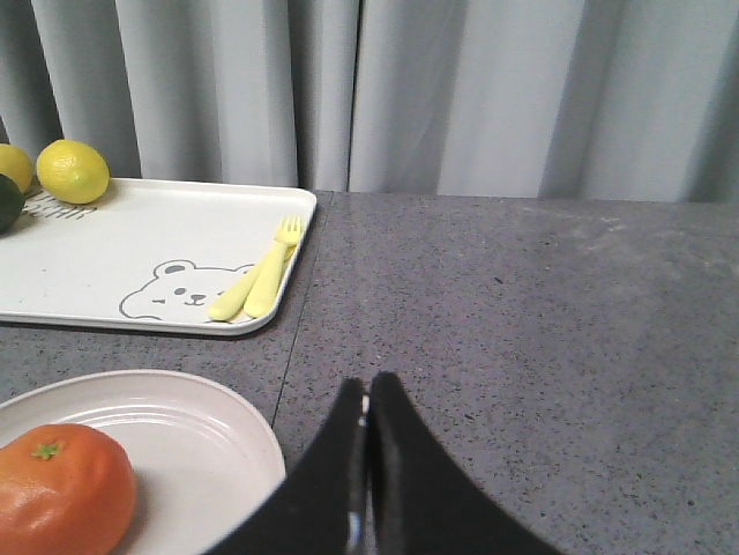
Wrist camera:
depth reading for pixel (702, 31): 58.7 cm
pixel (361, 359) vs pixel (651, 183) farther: pixel (651, 183)
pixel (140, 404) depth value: 35.3 cm
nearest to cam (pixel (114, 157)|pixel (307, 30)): pixel (307, 30)
